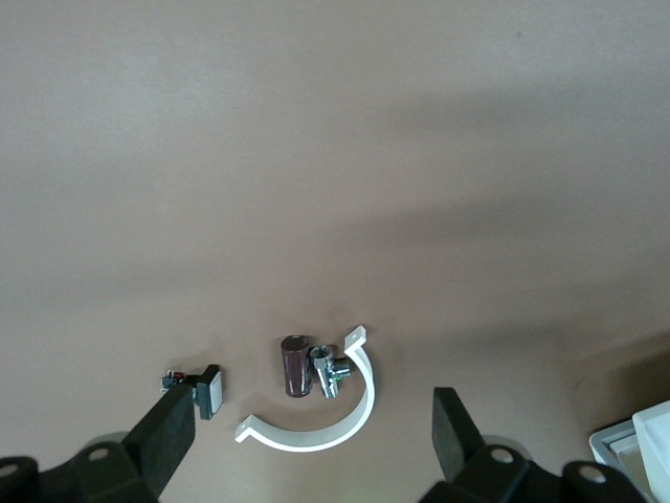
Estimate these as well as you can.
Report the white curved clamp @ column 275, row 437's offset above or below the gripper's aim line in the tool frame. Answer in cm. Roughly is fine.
down by 17 cm
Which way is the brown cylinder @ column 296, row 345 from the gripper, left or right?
left
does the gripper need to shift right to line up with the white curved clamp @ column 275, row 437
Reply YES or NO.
NO
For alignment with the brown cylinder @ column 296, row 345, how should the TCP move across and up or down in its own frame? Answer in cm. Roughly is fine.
left by 3 cm; down by 5 cm
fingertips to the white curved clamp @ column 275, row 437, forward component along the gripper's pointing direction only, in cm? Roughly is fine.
approx. 29 cm
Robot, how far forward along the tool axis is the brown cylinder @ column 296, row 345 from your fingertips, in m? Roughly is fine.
approx. 0.25 m
